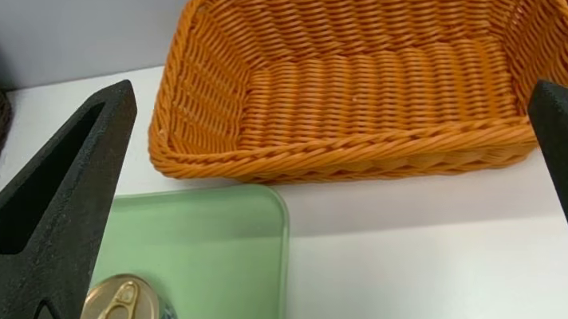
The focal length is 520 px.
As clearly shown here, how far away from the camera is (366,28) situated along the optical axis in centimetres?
45.1

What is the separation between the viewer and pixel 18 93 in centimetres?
60.0

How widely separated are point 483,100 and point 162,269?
0.282 meters

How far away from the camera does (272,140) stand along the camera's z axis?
1.444ft

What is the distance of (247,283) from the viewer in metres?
0.382

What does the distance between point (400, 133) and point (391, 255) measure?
3.90 inches

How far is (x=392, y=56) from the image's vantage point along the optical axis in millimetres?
454

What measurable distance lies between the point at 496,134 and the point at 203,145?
0.698 feet

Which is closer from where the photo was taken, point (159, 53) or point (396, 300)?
point (396, 300)

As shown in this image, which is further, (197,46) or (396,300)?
(197,46)

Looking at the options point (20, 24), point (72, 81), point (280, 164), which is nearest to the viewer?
point (280, 164)

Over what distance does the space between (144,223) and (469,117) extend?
10.82 inches

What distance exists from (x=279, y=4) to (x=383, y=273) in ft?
0.798

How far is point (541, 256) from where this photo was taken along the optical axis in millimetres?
340

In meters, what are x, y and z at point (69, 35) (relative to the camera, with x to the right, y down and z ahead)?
(-0.220, -0.127, 0.520)

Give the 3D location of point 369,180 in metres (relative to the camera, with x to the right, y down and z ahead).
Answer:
(0.067, 0.016, 0.407)

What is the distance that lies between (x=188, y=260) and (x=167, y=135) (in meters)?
0.101

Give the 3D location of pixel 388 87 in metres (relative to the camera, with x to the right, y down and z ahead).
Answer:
(0.089, -0.062, 0.438)

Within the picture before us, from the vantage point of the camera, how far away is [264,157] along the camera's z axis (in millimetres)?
334

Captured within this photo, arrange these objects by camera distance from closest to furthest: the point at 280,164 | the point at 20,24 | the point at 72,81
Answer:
the point at 280,164, the point at 20,24, the point at 72,81

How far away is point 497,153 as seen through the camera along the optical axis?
34.3 centimetres

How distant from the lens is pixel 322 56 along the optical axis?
18.78 inches

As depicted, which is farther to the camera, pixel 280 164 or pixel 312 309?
pixel 312 309
